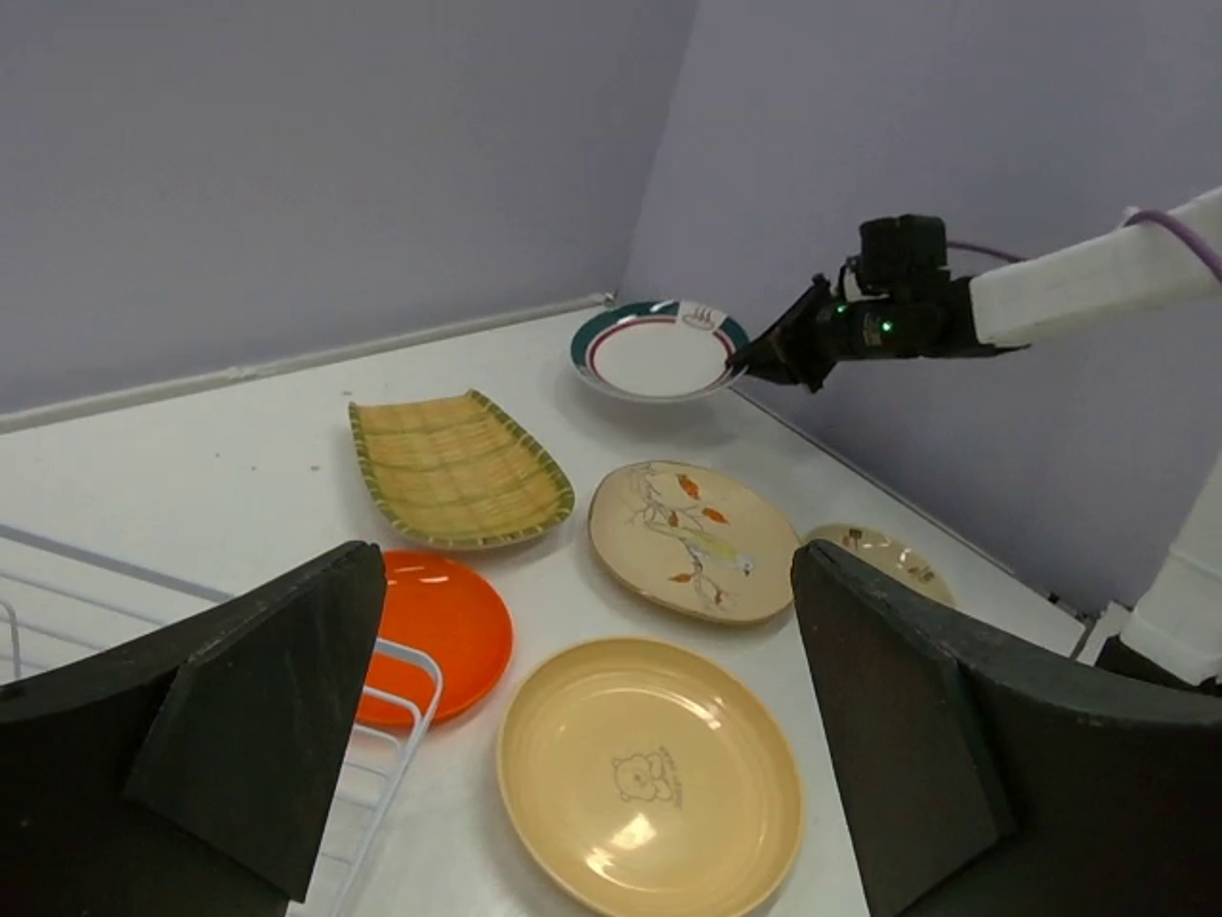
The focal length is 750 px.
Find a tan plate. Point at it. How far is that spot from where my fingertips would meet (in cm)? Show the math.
Where the fingertips would meet: at (587, 551), depth ≈ 14.9 cm
Tan plate: at (652, 784), depth ≈ 47.8 cm
Forward = object depth - fingertip depth = 47.8 - 14.9 = 32.9 cm
Right of the fingertips ≈ 2.9 cm
Down from the fingertips ≈ 18.6 cm
Straight-line distance = sqrt(forward^2 + right^2 + down^2) = sqrt(32.9^2 + 2.9^2 + 18.6^2) = 37.9 cm
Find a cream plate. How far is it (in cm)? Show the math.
Location: (863, 539)
Edges: (822, 527), (944, 583)
Size in pixels = sqrt((944 - 822)^2 + (583 - 527)^2) = 134 px
Physical size ≈ 12.4 cm
Distance from the camera = focal length * physical size / size in pixels = 750 * 12.4 / 134 = 69.4 cm
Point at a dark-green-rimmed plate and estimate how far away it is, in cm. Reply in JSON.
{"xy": [642, 352], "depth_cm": 84.2}
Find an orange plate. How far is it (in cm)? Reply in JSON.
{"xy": [443, 610], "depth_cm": 54.3}
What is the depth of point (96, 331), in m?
0.621
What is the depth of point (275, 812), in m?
0.102
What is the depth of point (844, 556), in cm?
12.7
